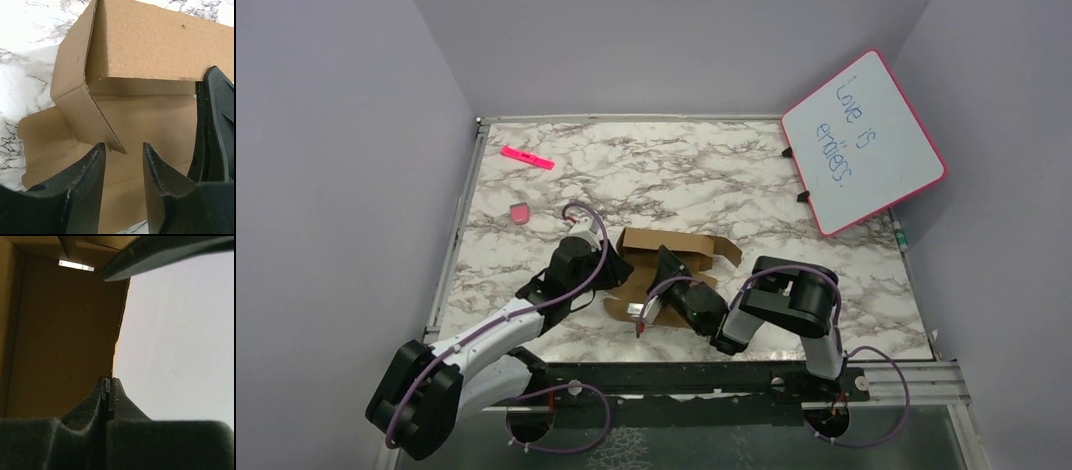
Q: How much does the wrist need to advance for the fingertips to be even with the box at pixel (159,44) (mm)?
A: 46
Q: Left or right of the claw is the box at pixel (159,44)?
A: right
